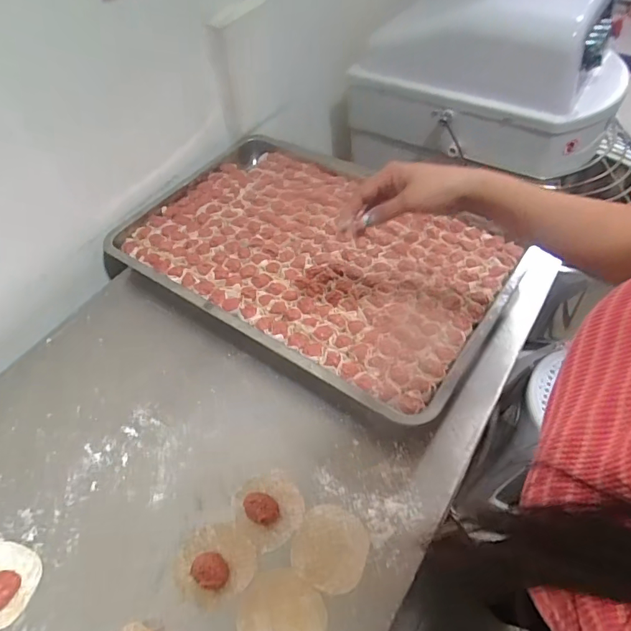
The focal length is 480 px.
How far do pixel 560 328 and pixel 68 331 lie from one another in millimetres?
1054

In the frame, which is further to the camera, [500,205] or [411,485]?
[411,485]

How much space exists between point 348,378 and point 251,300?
195 millimetres

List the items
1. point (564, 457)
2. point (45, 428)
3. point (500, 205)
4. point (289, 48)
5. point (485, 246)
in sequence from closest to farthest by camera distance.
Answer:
1. point (564, 457)
2. point (500, 205)
3. point (45, 428)
4. point (485, 246)
5. point (289, 48)

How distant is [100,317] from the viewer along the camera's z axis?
737 millimetres

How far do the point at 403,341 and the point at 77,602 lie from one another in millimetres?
471

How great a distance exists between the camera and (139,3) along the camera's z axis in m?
0.733

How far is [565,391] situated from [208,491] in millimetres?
413

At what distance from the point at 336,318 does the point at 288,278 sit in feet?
0.362

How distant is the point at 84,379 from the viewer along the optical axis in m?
0.666

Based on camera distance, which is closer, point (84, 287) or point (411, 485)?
point (411, 485)

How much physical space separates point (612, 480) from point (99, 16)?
36.10 inches

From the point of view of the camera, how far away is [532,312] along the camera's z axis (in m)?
0.713

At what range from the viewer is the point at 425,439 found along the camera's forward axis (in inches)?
22.98

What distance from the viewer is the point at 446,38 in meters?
1.017

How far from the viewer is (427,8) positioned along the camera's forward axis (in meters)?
0.995

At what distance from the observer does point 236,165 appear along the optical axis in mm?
916

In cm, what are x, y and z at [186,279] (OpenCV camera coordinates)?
(-19.8, -5.5, 73.3)

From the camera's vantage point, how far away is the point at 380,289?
693 mm

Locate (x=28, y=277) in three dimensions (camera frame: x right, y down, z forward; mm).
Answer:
(-438, -57, 726)

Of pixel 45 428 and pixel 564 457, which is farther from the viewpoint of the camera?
pixel 45 428

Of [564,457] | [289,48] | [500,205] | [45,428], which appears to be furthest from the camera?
[289,48]

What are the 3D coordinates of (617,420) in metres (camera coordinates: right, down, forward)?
(0.153, 0.053, 0.240)
